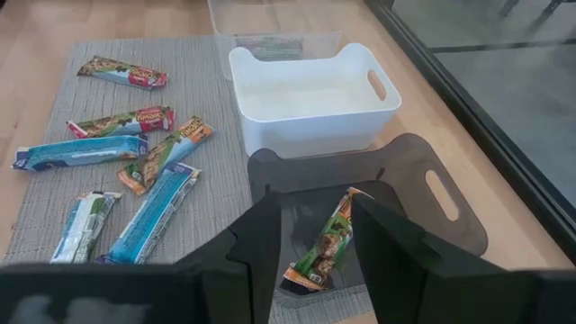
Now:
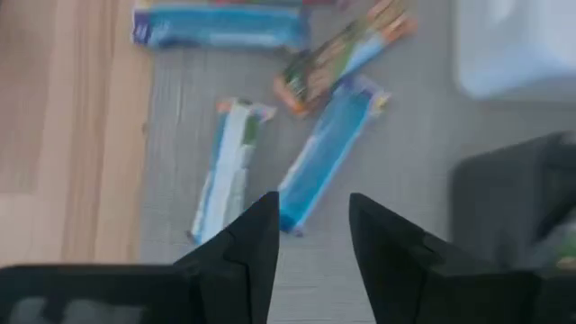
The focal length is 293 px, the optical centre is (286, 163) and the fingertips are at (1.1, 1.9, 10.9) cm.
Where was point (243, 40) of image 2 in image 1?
[96, 154]
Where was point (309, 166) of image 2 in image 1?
[141, 217]
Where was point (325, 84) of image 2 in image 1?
[155, 169]
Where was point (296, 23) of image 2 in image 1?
[135, 140]
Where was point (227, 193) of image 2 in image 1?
[74, 248]
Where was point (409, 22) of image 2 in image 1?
[205, 129]
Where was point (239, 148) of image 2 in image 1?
[88, 217]
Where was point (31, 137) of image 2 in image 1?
out of view
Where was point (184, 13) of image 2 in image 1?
[55, 147]
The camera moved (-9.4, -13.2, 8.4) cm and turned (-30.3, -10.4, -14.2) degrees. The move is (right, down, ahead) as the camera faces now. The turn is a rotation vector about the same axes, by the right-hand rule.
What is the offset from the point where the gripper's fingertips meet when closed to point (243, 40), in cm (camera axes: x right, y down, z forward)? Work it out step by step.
In image 1: (96, 154)
Lens distortion: small
Without the rotation = (96, 154) rotated by (30.3, 10.4, 14.2) degrees = (163, -58)
Disparity in y = -58 - 40 = -98 px
Pixels from centre = -58 - 163 = -221 px
Depth = (focal length * move down - pixels from centre * move ahead) / disparity = (293 * (-13.2) - (-221) * 8.4) / (-98) = (-3867.6 - (-1856.4)) / (-98) = -2011.2 / (-98) = 20.5 cm
Right of the camera = (x - centre x) * depth / focal length = (243 - 286) * 20.5 / 293 = -3.0 cm
Down from the camera = (y - centre y) * depth / focal length = (40 - 163) * 20.5 / 293 = -8.6 cm
From the fingertips = (right, down, depth) - fingertips = (-3.0, -8.6, 20.5) - (1.1, 1.9, 10.9) = (-4.1, -10.5, 9.6) cm
Between the fingers? no
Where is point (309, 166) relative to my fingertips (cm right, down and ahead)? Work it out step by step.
In image 1: (141, 217)
Lens distortion: small
Without the rotation = (141, 217) rotated by (30.3, 10.4, 14.2) degrees = (206, 28)
Disparity in y = 28 - 166 = -138 px
Pixels from centre = 28 - 163 = -135 px
Depth = (focal length * move down - pixels from centre * move ahead) / disparity = (293 * (-13.2) - (-135) * 8.4) / (-138) = (-3867.6 - (-1134)) / (-138) = -2733.6 / (-138) = 19.8 cm
Right of the camera = (x - centre x) * depth / focal length = (309 - 286) * 19.8 / 293 = 1.6 cm
Down from the camera = (y - centre y) * depth / focal length = (166 - 163) * 19.8 / 293 = 0.2 cm
From the fingertips = (right, down, depth) - fingertips = (1.6, 0.2, 19.8) - (1.1, 1.9, 10.9) = (0.5, -1.7, 8.9) cm
Between the fingers? no
